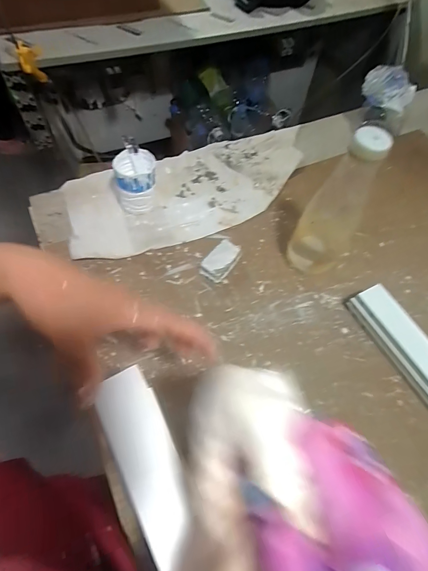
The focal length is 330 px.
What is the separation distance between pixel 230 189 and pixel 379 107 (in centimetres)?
33.3

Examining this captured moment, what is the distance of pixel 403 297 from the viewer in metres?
0.516

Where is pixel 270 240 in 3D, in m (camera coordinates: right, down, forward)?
(0.097, -0.077, 0.557)

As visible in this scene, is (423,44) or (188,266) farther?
(423,44)

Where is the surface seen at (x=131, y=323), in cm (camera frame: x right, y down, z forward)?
(-5.8, 2.7, 23.1)

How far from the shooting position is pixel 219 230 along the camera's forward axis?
56.3 centimetres

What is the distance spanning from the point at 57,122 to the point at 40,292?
1410mm

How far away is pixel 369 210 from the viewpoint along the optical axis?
585 millimetres

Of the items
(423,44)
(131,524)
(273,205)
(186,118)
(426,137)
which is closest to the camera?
(131,524)

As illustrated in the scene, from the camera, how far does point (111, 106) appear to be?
1408 millimetres

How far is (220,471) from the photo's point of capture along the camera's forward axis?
0.166 metres

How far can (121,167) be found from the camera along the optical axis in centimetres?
54.4

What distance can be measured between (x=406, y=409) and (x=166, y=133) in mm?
1548

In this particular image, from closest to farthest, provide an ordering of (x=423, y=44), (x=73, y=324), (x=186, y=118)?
(x=73, y=324) < (x=423, y=44) < (x=186, y=118)

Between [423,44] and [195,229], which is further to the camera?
[423,44]

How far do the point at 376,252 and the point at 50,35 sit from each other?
3.732ft

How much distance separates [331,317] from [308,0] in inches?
46.31

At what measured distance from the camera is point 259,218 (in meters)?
0.579

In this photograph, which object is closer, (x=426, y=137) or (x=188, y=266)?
(x=188, y=266)

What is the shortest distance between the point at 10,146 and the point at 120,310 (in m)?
2.512

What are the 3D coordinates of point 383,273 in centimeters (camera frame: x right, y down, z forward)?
(28.1, -2.1, 53.9)

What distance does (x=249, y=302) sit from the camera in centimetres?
49.3

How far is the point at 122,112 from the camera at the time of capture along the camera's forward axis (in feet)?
4.775
